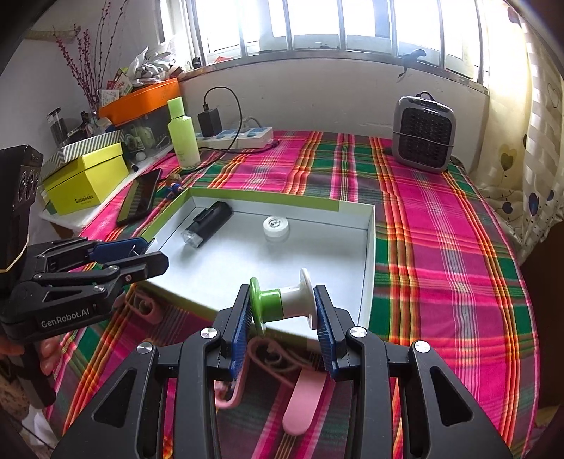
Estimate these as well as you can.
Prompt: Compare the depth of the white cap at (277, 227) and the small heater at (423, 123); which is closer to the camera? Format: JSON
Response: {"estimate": "white cap"}

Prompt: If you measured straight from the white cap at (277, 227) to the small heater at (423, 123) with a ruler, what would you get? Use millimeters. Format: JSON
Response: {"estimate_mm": 305}

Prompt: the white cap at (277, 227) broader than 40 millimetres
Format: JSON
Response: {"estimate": false}

